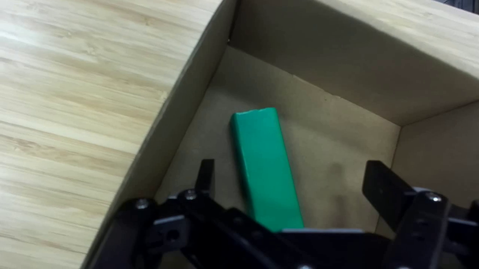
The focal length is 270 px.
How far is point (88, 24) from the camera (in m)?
0.180
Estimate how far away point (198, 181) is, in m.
0.130
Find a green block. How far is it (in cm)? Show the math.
Position in the image: (268, 184)
Edge pixels: (242, 176), (289, 165)
Span in pixels = √((289 - 242)² + (176 - 165)²) = 48 px
True span ≈ 2.9 cm
Distance from the camera = focal length · true span / span in pixels = 270 · 2.9 / 48 = 16.3 cm
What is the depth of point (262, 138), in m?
0.164
